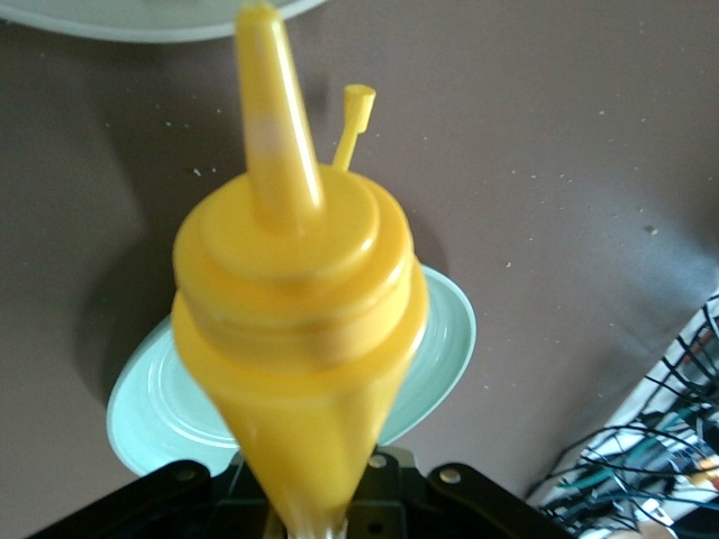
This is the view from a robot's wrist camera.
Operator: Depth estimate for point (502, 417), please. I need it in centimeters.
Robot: About 44.2 cm
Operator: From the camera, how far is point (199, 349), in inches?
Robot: About 3.6 in
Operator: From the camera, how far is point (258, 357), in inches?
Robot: About 3.4 in
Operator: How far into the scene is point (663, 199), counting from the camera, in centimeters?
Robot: About 29.5 cm
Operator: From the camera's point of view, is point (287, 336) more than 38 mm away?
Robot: Yes
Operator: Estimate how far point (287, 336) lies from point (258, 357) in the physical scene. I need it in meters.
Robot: About 0.007 m
